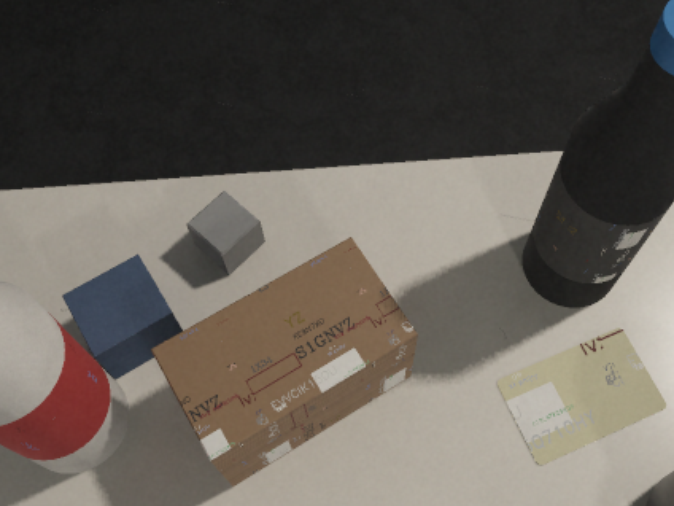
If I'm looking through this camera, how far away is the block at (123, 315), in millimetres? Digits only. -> 467
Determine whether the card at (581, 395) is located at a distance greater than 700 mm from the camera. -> No
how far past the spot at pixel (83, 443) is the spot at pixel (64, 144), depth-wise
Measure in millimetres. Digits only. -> 1106
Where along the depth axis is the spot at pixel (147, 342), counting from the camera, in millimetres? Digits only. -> 481
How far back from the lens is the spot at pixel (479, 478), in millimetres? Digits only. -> 468
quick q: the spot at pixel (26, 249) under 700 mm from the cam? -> Yes
